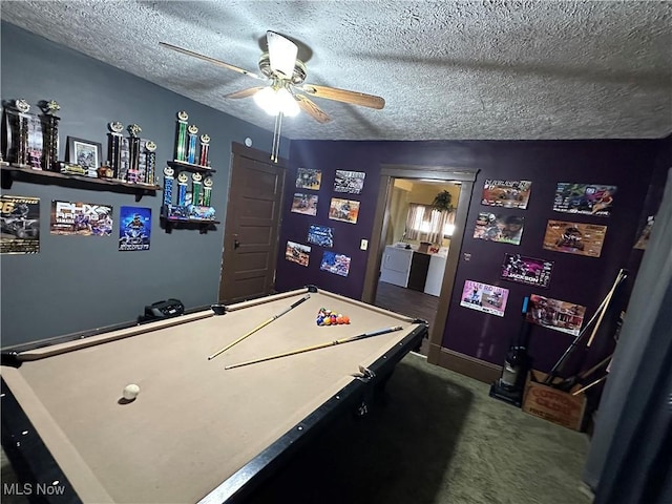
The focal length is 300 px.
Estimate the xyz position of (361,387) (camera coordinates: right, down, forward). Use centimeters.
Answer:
(12, 62, 136)

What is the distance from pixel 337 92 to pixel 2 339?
9.57 ft

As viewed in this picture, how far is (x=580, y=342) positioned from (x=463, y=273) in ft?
3.69

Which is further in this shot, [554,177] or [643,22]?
[554,177]

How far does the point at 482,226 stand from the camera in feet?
9.89

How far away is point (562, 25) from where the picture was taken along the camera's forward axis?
1.25m

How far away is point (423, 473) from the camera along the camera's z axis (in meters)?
1.79

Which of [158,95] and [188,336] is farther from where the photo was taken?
[158,95]

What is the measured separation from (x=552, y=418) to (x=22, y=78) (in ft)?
15.4

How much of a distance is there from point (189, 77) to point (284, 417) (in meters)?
2.53

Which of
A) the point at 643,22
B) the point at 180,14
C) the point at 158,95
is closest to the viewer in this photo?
the point at 643,22

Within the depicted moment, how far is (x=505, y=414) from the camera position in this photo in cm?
251

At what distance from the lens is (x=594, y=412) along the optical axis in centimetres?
243

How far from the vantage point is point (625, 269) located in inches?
94.9

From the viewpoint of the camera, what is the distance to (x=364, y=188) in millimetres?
3654

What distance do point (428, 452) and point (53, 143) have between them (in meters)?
3.38

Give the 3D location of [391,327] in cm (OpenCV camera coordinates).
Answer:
(41, 56, 223)

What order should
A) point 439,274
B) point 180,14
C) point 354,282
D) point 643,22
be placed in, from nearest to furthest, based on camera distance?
point 643,22 < point 180,14 < point 354,282 < point 439,274

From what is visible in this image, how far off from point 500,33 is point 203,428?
6.67 ft

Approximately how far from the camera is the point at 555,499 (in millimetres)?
1753

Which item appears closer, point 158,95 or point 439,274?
point 158,95

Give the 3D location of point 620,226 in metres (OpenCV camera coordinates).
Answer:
(2.36, -0.21, 2.47)

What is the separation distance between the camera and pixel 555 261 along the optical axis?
2.71m
